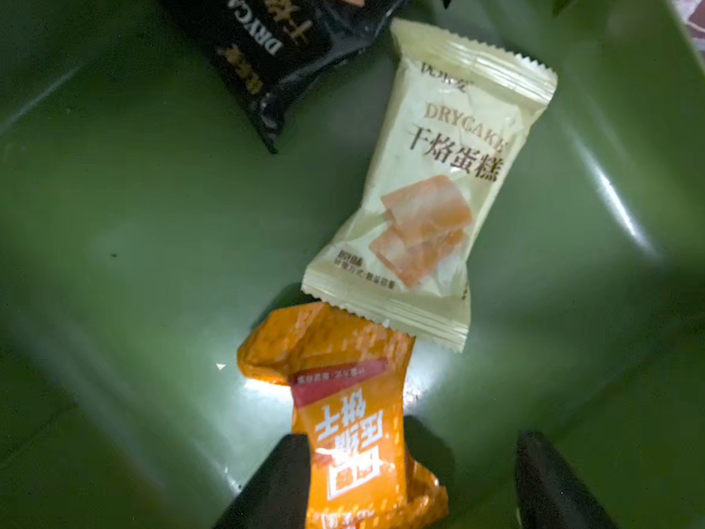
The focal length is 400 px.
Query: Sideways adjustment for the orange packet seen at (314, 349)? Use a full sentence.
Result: The side-to-side move that centers the gripper on the orange packet seen at (314, 349) is 2.9 centimeters to the left.
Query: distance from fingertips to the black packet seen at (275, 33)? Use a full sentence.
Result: The straight-line distance between the gripper tips and the black packet seen at (275, 33) is 10.8 centimeters.
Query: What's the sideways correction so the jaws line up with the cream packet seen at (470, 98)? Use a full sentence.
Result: Relative to the jaws, the side-to-side position of the cream packet seen at (470, 98) is 1.7 centimeters to the right.
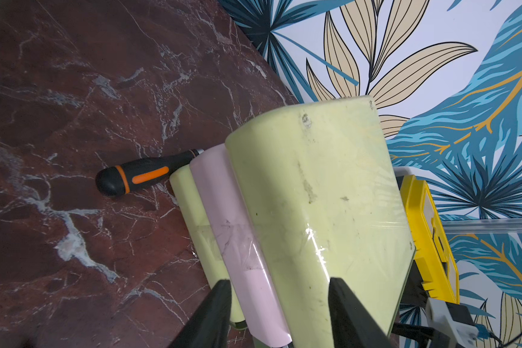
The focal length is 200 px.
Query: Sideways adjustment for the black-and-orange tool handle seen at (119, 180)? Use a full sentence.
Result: The side-to-side move that centers the gripper on the black-and-orange tool handle is 17.7 centimeters to the left.
